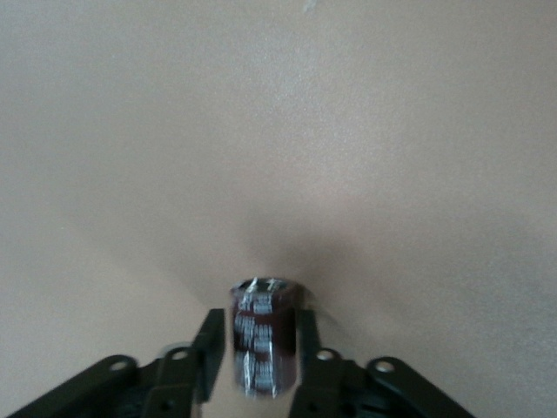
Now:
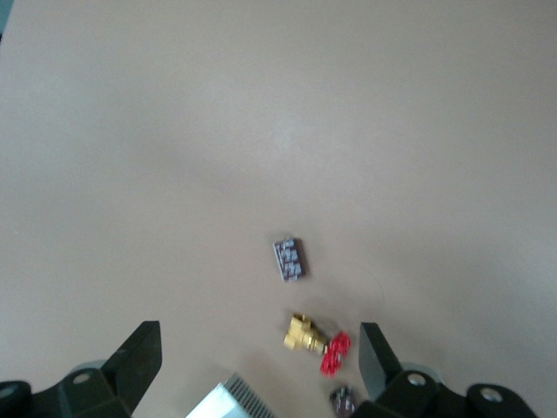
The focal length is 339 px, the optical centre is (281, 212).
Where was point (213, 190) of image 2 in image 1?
[143, 114]
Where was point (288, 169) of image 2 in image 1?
[333, 106]
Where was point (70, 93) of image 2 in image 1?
out of view
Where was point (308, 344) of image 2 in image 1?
out of view
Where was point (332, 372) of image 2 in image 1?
out of view
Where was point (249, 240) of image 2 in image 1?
[196, 252]
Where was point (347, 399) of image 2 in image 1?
out of view
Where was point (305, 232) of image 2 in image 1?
[332, 274]
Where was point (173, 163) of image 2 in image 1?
[70, 30]
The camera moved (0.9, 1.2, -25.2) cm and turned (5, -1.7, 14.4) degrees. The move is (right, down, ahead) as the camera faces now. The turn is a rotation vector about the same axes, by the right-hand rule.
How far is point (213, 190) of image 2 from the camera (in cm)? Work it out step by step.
Same point in image 1: (143, 114)
Lens distortion: small
With the camera's turn undone = (143, 114) rotated by (-5, 1.7, -14.4) degrees = (141, 181)
Shift in x = 141 - 213 = -72 px
Pixels from centre = 141 - 281 = -140 px
Depth = (focal length * move right - pixels from centre * move ahead) / shift = (339 * 0.9 - (-140) * (-25.2)) / (-72) = (305.1 - 3528) / (-72) = -3222.9 / (-72) = 44.8 cm
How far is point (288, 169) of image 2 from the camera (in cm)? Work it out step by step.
Same point in image 1: (333, 106)
Lens distortion: small
With the camera's turn undone = (333, 106) rotated by (-5, 1.7, -14.4) degrees = (318, 127)
Shift in y = 127 - 169 = -42 px
Pixels from centre = 127 - 212 = -85 px
Depth = (focal length * move down - pixels from centre * move ahead) / shift = (339 * 1.2 - (-85) * (-25.2)) / (-42) = (406.8 - 2142) / (-42) = -1735.2 / (-42) = 41.3 cm
